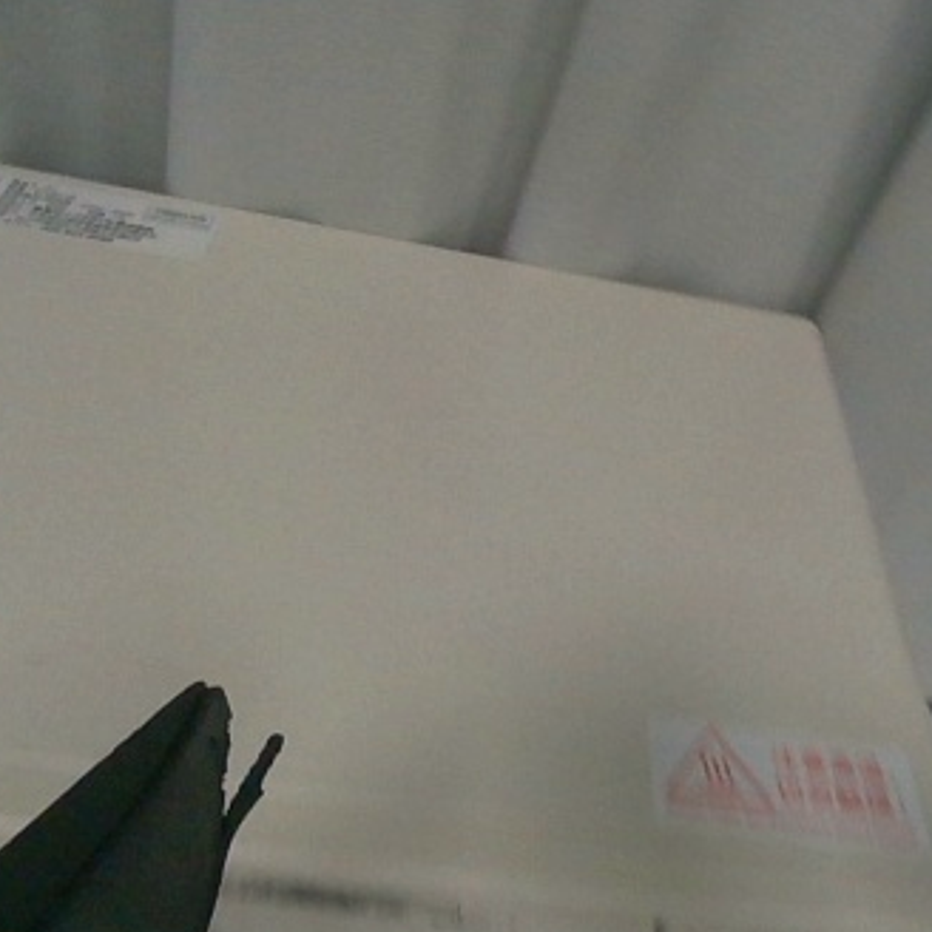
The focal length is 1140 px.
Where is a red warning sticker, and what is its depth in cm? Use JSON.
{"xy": [791, 777], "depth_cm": 22.1}
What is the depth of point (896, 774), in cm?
22.7
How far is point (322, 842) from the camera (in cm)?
18.9
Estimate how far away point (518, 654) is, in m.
0.229
